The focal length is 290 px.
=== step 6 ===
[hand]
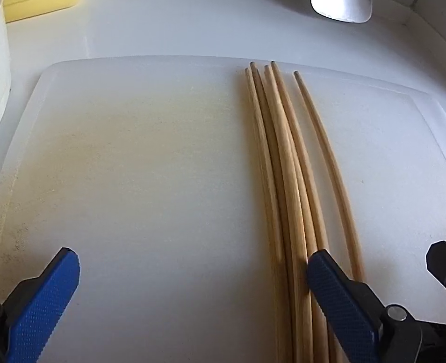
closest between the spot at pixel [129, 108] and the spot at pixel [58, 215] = the spot at pixel [58, 215]
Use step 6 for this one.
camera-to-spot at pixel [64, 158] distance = 14.5 centimetres
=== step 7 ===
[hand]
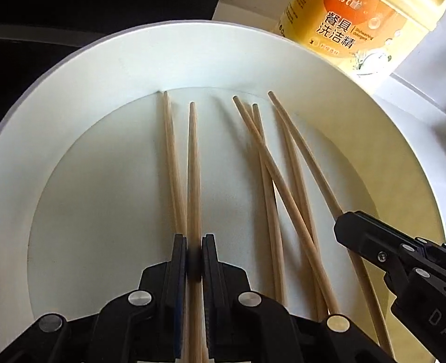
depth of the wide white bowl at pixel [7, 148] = 10.0 centimetres
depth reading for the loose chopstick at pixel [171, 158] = 17.9 centimetres
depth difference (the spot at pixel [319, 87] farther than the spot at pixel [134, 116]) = 3.0 centimetres
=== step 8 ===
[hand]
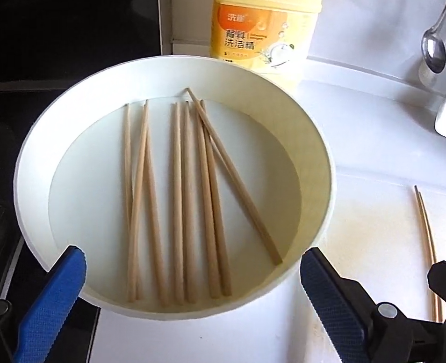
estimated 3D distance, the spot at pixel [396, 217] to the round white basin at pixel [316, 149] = 14.2 centimetres
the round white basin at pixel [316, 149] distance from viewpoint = 27.0 centimetres
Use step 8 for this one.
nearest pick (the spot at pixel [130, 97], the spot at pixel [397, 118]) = the spot at pixel [130, 97]
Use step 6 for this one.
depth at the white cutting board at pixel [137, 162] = 15.0 centimetres
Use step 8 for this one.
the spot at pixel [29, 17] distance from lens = 29.6 centimetres
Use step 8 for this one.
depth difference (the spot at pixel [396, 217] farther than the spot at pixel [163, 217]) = 3.9 centimetres
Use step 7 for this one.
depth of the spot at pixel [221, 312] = 7.6 centimetres
